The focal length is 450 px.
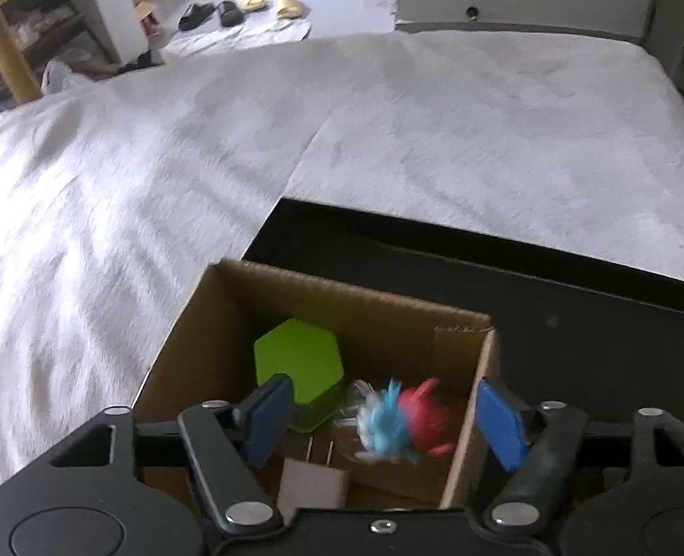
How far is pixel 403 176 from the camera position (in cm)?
39.2

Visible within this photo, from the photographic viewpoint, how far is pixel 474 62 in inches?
18.73

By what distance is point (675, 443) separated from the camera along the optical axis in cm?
6.5

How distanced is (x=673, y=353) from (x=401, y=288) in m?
0.201

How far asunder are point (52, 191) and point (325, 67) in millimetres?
390

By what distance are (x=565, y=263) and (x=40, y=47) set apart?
5.226ft

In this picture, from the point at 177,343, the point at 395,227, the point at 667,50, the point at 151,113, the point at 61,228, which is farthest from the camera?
the point at 667,50

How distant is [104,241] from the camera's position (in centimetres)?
40.9

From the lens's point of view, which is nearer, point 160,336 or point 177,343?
point 177,343

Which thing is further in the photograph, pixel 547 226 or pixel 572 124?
pixel 572 124

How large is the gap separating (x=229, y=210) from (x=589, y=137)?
0.350 m

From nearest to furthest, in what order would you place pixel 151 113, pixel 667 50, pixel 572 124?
pixel 572 124 → pixel 151 113 → pixel 667 50

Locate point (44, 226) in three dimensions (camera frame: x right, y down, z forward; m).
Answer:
(-0.359, -0.061, 0.457)

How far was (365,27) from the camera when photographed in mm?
1537

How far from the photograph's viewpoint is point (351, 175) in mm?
406

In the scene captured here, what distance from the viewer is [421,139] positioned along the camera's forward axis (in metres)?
0.415

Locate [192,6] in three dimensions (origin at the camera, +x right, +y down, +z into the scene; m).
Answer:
(-0.747, -1.287, 1.809)

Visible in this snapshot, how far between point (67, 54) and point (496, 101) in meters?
1.567

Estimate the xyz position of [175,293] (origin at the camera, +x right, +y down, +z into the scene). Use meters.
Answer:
(-0.136, 0.012, 0.352)

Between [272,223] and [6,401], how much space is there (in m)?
0.296

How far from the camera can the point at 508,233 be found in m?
0.336

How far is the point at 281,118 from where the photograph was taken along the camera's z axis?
47.7cm

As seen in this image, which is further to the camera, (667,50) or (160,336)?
(667,50)
